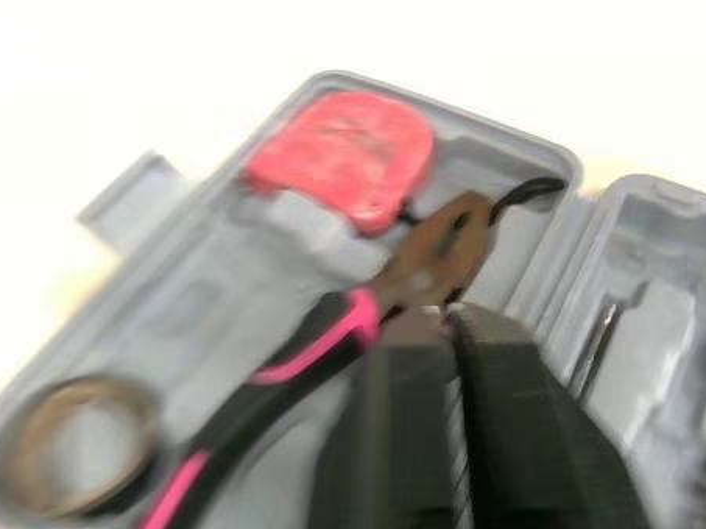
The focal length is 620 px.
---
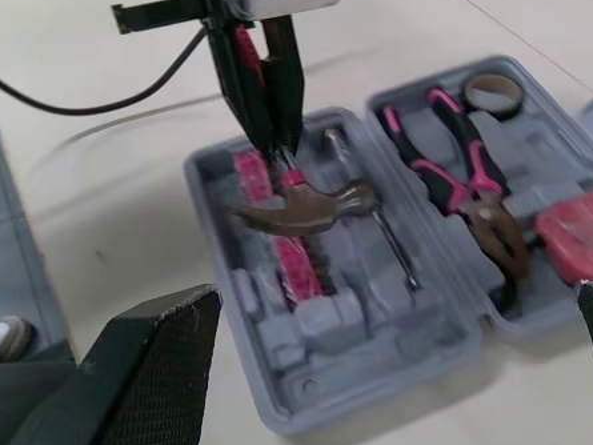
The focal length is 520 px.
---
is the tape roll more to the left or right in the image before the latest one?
Left.

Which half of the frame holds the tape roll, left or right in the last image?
Right.

